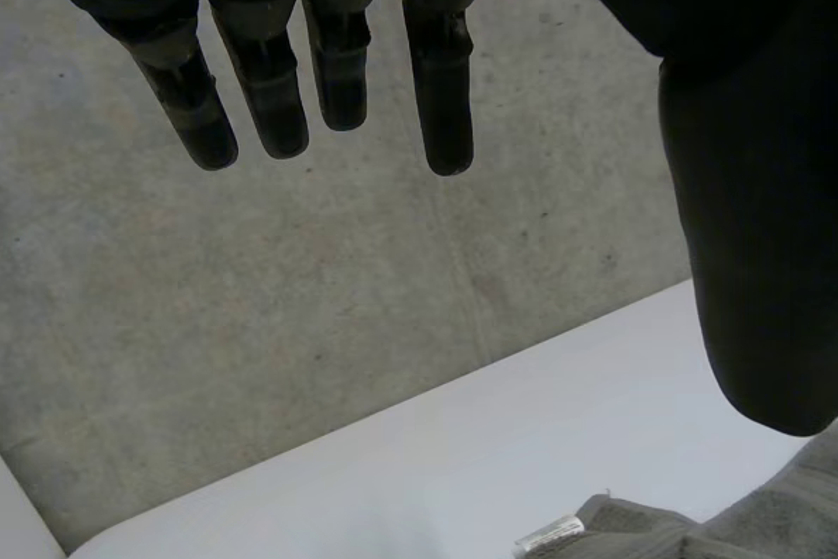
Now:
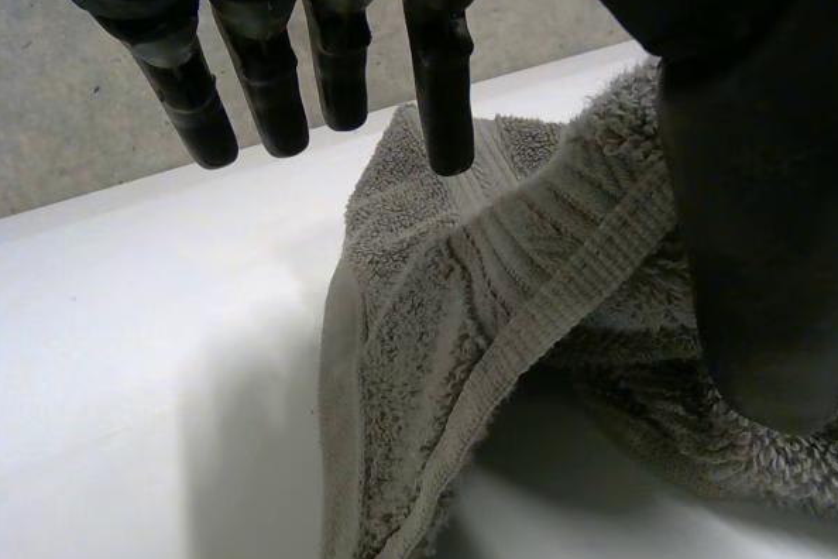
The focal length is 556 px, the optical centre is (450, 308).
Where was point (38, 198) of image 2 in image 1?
[269, 450]
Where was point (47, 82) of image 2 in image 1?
[282, 358]
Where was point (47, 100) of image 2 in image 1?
[281, 372]
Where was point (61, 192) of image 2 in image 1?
[286, 443]
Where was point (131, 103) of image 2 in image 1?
[343, 364]
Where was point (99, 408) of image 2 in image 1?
out of view
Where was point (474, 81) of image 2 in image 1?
[639, 297]
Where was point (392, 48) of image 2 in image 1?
[562, 283]
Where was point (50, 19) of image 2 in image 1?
[288, 311]
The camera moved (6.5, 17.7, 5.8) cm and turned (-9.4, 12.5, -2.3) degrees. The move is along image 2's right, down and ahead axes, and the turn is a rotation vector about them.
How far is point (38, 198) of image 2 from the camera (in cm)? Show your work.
Match in image 1: (269, 450)
Lens distortion: small
Without the rotation = (269, 450) rotated by (9.4, -12.5, 2.3) degrees = (125, 355)
Parallax in y = 355 - 198 = 157 px
Pixels from centre = 355 - 308 = 47 px
Depth = (focal length · move down - pixels from centre · move ahead) / parallax = (556 · 17.7 - 47 · 5.8) / 157 = (9841.2 - 272.6) / 157 = 9568.6 / 157 = 60.9 cm
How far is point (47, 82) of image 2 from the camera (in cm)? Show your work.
Match in image 1: (282, 358)
Lens distortion: small
Without the rotation = (282, 358) rotated by (9.4, -12.5, 2.3) degrees = (138, 257)
Parallax in y = 257 - 82 = 175 px
Pixels from centre = 257 - 308 = -51 px
Depth = (focal length · move down - pixels from centre · move ahead) / parallax = (556 · 17.7 - (-51) · 5.8) / 175 = (9841.2 - (-295.8)) / 175 = 10137 / 175 = 57.9 cm
